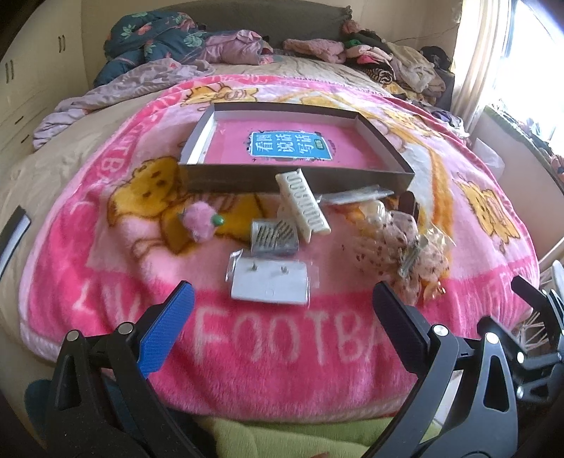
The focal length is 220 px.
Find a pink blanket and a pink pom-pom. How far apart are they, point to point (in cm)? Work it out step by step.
Pink blanket: pixel (110, 252), depth ≈ 18.3 cm
Pink pom-pom: pixel (196, 218), depth ≈ 18.6 cm
Difference across the image ≈ 11.7 cm
Depth difference = 18.6 - 18.3 = 0.3 cm
Total distance = sqrt(difference across the image^2 + depth difference^2) = sqrt(11.7^2 + 0.3^2) = 11.7 cm
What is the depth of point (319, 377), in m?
0.148
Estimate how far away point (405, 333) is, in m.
0.071
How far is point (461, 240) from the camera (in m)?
0.244
